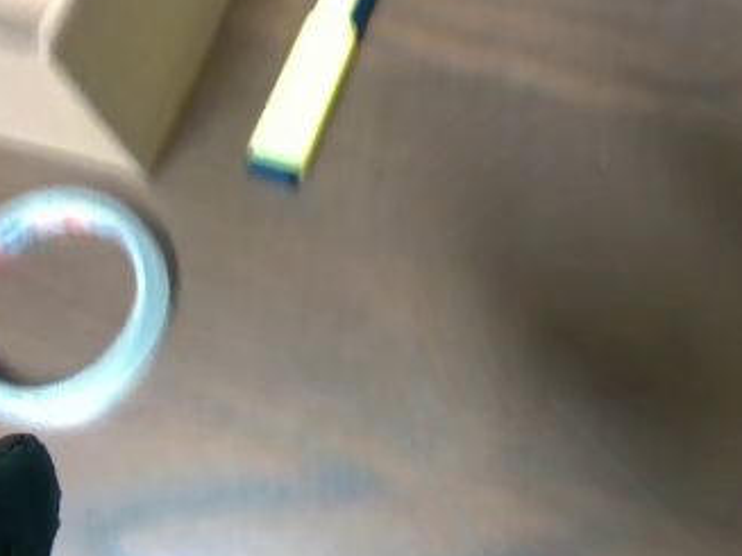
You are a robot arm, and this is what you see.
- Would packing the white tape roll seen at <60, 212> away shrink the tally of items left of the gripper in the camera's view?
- yes
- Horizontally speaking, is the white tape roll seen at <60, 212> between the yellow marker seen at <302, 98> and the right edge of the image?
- no
